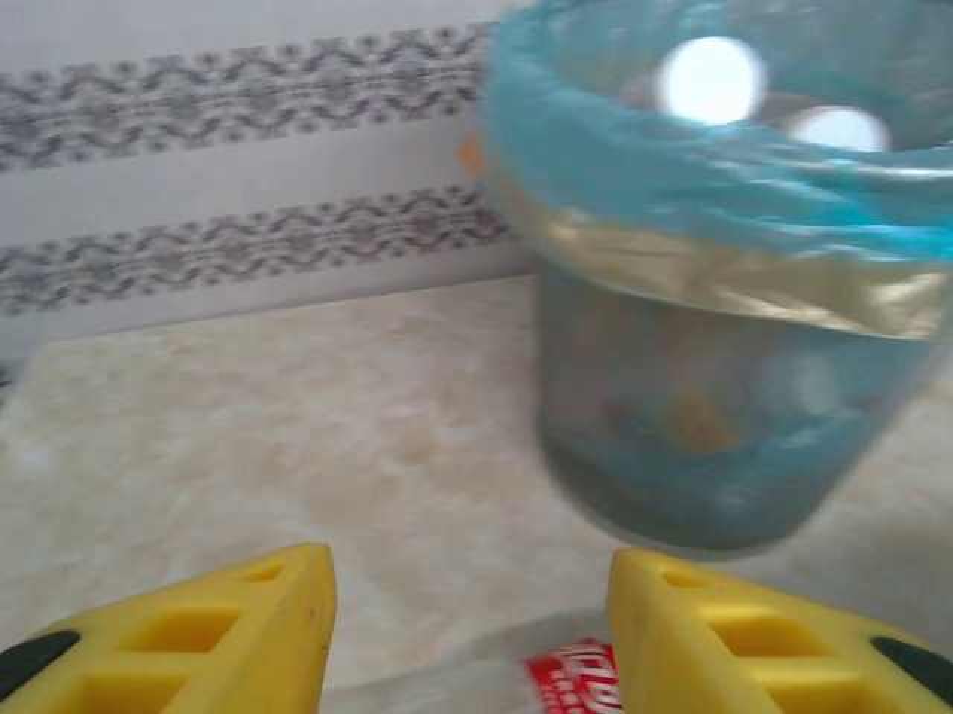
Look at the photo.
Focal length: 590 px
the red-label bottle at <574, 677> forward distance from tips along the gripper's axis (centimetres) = 11.2
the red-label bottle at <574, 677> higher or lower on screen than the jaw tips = lower
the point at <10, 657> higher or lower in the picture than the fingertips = lower
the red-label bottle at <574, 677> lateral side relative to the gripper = right
